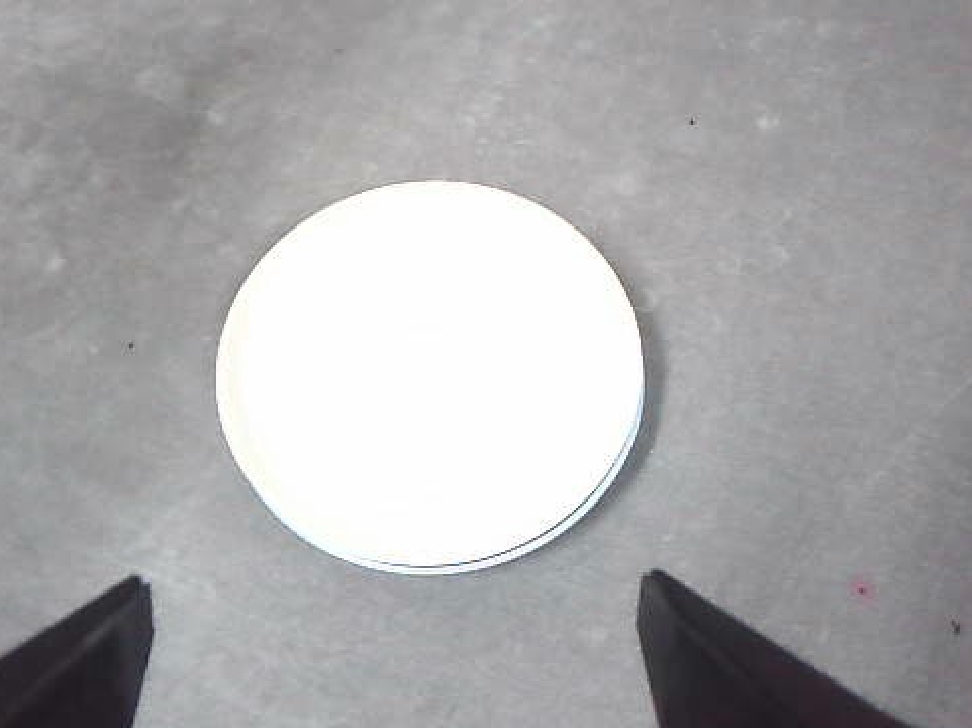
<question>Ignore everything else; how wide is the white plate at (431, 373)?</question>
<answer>Roughly 21.4 centimeters.</answer>
